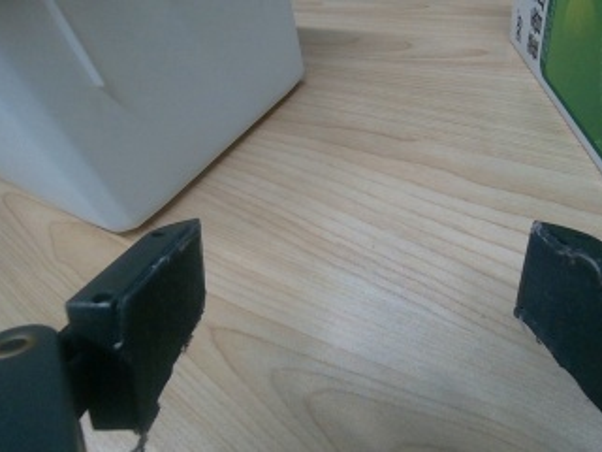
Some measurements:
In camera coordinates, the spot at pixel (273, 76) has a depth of 0.237 m.
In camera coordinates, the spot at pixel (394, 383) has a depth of 0.124 m.
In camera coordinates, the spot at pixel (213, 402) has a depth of 0.134 m.
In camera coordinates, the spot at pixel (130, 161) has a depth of 0.179 m.
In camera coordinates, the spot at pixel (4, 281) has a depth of 0.199 m.
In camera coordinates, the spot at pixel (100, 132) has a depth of 0.165 m.
